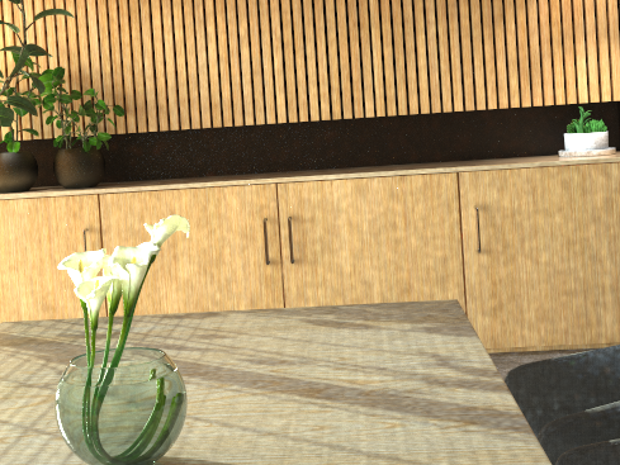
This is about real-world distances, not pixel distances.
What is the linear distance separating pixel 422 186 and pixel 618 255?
1.36 meters

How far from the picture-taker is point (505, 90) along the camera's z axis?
320 inches

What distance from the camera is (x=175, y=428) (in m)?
2.46

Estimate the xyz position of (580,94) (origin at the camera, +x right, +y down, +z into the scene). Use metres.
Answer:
(1.93, -0.99, 8.11)

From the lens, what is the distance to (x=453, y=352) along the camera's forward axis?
3.48 metres

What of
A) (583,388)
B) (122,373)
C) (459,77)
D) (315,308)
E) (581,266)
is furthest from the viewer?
(459,77)

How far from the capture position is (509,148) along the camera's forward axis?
27.5 feet

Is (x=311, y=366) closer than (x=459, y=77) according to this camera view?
Yes

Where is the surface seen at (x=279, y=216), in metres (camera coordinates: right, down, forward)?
(-0.21, -0.11, 7.67)

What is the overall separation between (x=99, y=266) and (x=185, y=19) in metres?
5.90

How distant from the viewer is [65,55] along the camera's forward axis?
821 centimetres

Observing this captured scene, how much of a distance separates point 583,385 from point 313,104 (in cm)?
483

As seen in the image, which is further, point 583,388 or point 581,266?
point 581,266

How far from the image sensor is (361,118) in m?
8.39

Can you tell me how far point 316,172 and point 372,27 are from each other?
1146 mm

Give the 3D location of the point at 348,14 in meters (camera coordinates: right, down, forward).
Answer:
(0.28, -1.62, 8.31)

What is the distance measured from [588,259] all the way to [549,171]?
637 mm

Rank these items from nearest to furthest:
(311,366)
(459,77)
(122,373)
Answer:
(122,373), (311,366), (459,77)

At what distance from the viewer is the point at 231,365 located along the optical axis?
11.4ft

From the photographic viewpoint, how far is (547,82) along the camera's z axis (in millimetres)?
8114

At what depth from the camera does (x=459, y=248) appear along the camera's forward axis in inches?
301

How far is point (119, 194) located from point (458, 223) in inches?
91.1

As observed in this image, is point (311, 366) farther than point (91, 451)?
Yes
